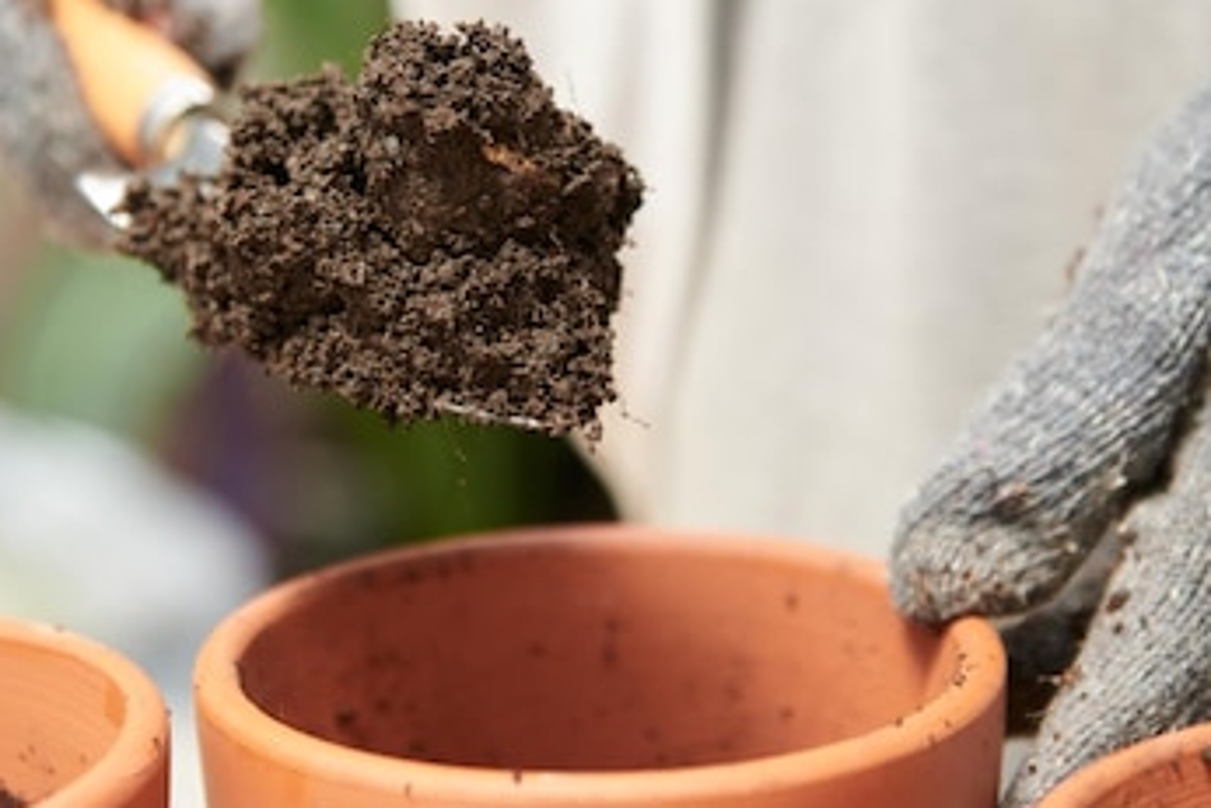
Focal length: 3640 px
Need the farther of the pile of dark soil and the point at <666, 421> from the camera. The point at <666, 421>.
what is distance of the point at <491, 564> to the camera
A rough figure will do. 79 cm.
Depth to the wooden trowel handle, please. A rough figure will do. 86 cm.
